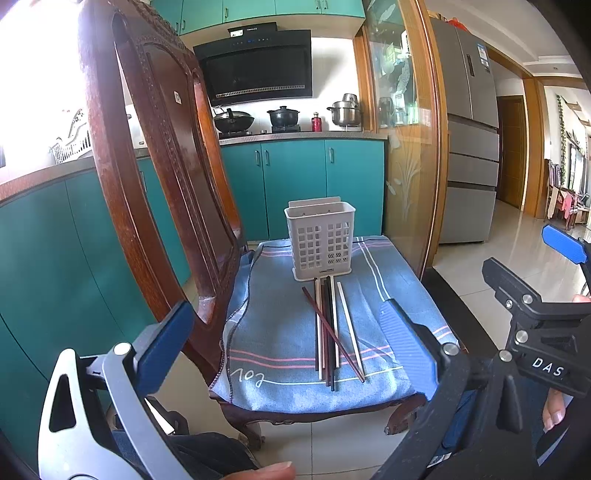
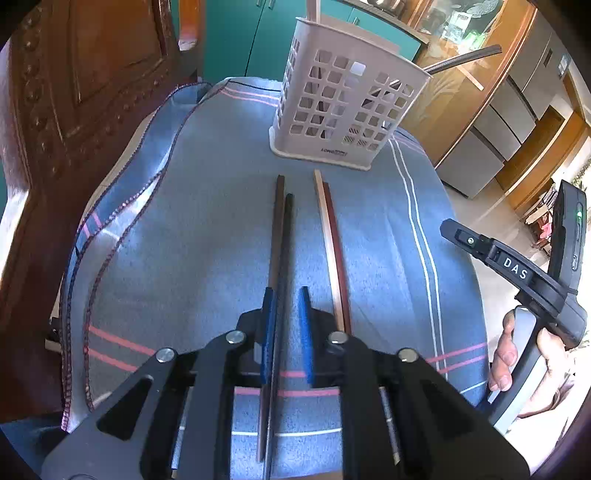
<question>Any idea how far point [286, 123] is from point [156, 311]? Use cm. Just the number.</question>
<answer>20.5</answer>
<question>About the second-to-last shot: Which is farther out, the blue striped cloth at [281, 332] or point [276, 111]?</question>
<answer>point [276, 111]</answer>
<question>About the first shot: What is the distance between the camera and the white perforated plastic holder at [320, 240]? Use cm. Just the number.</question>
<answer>47.4</answer>
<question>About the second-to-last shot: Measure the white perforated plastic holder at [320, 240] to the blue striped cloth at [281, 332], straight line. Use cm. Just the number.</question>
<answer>20.7</answer>
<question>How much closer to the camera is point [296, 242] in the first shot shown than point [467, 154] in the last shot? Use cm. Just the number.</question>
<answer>60.4</answer>
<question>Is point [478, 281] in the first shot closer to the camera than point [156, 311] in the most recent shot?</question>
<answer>no</answer>
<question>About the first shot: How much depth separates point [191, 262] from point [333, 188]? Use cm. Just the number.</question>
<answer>119.0</answer>
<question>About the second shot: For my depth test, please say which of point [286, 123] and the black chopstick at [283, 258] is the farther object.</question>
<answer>point [286, 123]</answer>
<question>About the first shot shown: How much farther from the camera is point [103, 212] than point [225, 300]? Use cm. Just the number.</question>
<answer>25.4</answer>
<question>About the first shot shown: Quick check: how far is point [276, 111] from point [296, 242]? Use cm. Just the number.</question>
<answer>140.5</answer>
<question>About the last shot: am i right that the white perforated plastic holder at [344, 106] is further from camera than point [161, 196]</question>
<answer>yes</answer>
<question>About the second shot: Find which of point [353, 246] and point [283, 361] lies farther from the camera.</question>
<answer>point [353, 246]</answer>
